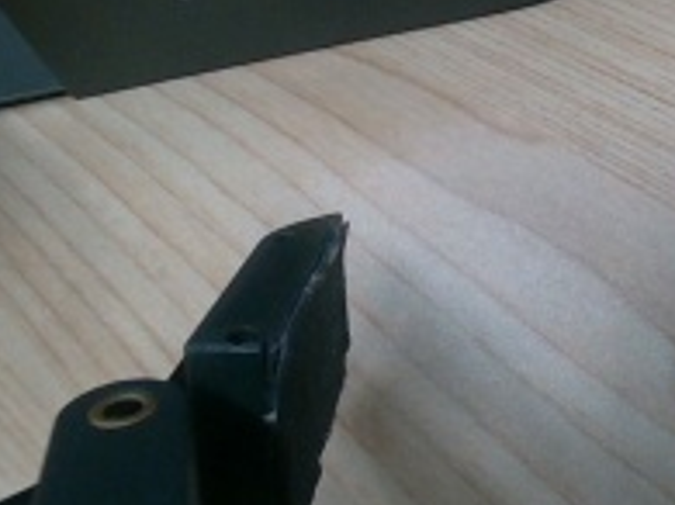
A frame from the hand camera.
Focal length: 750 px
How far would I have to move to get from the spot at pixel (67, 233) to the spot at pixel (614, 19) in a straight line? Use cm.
11.1
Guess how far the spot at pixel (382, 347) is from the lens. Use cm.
11.6
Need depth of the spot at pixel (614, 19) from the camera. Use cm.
14.0
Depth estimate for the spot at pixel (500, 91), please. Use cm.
13.7
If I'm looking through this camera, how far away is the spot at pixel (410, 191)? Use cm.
13.1
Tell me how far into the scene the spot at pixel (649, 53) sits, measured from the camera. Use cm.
13.3
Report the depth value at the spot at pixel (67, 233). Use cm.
14.5
